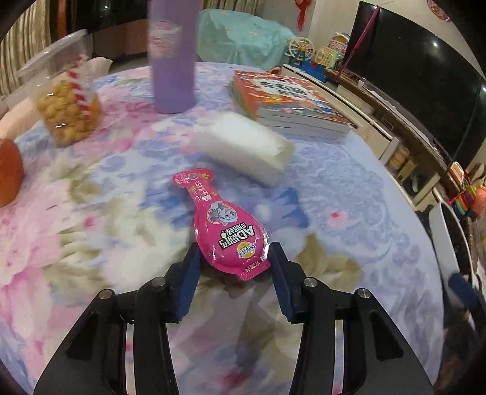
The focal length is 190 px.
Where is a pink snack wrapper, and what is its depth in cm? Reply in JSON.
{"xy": [225, 225], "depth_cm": 11.9}
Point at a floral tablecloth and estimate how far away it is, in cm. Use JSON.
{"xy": [334, 188], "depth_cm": 17.8}
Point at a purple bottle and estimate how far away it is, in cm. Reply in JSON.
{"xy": [173, 61], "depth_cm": 16.9}
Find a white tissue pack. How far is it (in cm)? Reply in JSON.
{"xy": [243, 146], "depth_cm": 15.2}
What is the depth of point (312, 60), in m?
1.205
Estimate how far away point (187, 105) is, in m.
0.229
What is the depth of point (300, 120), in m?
0.214
